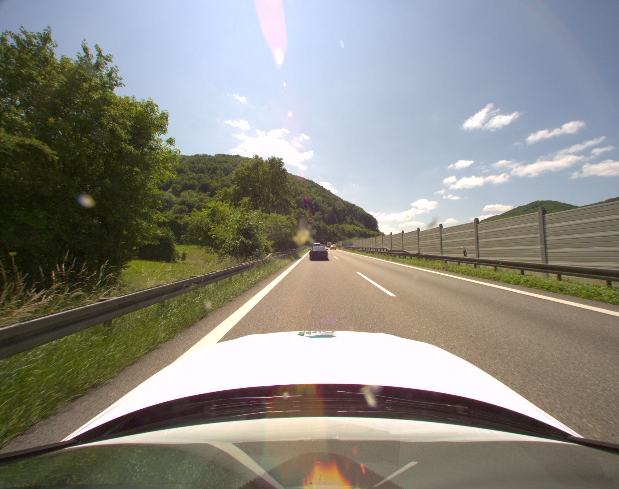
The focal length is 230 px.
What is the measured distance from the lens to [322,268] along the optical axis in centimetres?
1514

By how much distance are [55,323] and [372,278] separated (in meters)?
9.44

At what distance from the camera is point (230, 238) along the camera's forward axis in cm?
1712

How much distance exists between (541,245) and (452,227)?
6581 mm

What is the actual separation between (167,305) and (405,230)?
79.4ft

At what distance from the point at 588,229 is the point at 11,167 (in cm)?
1786

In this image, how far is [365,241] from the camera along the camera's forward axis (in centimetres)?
6069

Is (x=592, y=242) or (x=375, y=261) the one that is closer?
(x=592, y=242)

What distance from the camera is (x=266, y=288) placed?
809 cm

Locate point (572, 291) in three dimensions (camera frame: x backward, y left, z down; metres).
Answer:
(-6.50, -7.24, 1.33)

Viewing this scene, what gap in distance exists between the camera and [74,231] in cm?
1028

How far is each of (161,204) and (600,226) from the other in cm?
1735

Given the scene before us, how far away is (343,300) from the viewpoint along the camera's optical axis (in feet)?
20.9

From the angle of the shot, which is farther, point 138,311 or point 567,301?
point 567,301

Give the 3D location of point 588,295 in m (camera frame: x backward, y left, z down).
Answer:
(-6.08, -7.21, 1.37)

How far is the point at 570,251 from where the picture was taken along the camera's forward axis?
877 cm

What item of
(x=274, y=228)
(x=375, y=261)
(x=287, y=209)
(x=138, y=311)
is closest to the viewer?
(x=138, y=311)

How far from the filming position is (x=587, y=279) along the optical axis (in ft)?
22.3

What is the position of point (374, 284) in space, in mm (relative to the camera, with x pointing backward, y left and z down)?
(-8742, -2279, 1535)

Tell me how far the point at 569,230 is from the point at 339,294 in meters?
9.27

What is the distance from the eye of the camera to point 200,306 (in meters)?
5.01

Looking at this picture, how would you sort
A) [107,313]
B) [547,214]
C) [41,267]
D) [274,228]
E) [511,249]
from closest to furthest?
[107,313], [41,267], [547,214], [511,249], [274,228]

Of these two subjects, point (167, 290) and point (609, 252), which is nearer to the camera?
point (167, 290)
